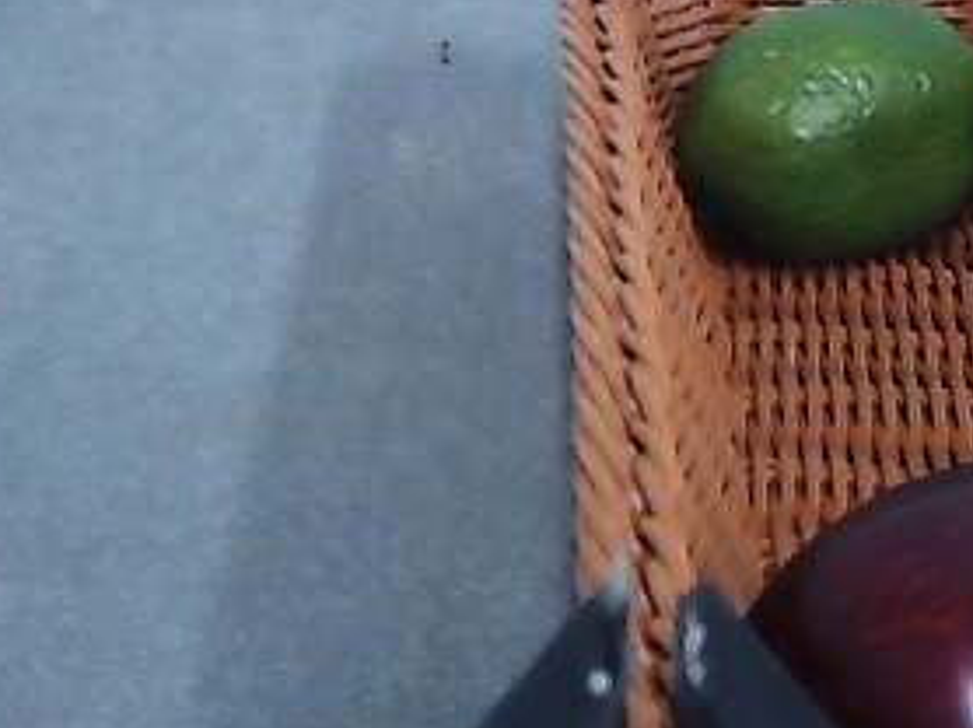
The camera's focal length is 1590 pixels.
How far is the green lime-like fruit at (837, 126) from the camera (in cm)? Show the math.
Real span ≈ 5.6 cm
Edges: (814, 6), (863, 253)
Apparent span = √((863 - 814)² + (253 - 6)²) = 252 px
Depth = focal length · real span / apparent span = 1590 · 5.6 / 252 = 35.3 cm
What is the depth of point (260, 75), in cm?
44.6
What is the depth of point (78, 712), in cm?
25.8
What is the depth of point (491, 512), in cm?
30.6
